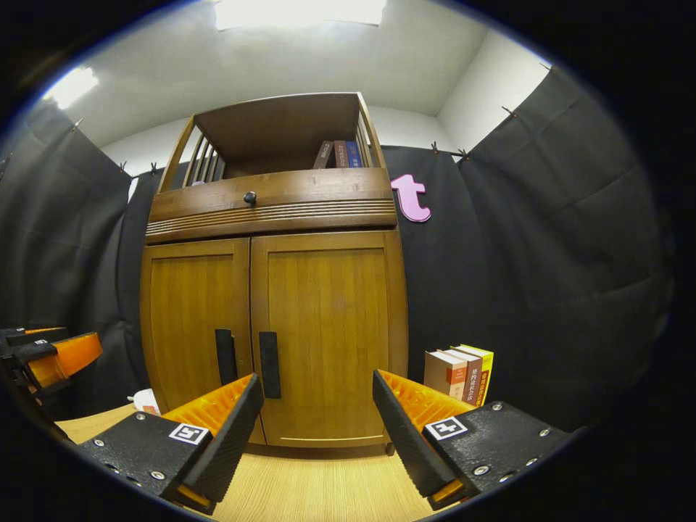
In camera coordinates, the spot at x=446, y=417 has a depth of 7.8 centimetres.
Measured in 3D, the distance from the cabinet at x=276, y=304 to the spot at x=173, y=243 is 29.1 centimetres.
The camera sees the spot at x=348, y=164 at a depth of 71.2 centimetres.
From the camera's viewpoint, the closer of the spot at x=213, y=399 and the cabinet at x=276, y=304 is the spot at x=213, y=399.
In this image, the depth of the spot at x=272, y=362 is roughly 34.8 centimetres.
